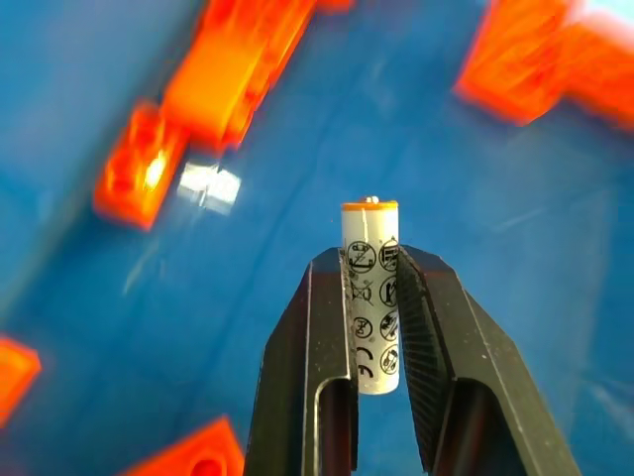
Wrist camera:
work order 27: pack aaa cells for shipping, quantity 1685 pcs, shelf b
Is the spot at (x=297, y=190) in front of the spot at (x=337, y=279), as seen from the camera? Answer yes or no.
No.
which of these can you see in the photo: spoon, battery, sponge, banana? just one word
battery
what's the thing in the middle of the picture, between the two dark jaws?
a small white battery
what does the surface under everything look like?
a shiny blue surface
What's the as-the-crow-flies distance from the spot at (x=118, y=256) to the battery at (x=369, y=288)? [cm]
7.7 centimeters.
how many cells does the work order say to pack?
1685 pcs
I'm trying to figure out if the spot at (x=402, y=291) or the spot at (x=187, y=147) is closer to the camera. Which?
The spot at (x=402, y=291).
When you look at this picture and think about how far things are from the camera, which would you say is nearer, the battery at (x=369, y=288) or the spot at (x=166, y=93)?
The battery at (x=369, y=288).
